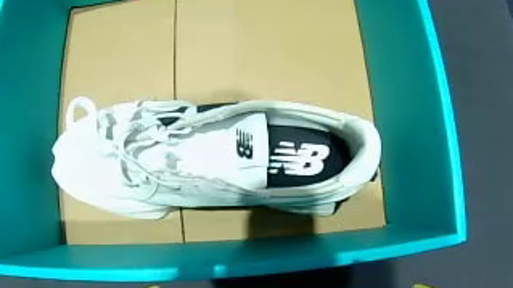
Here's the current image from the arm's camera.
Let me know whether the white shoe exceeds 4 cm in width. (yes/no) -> Yes
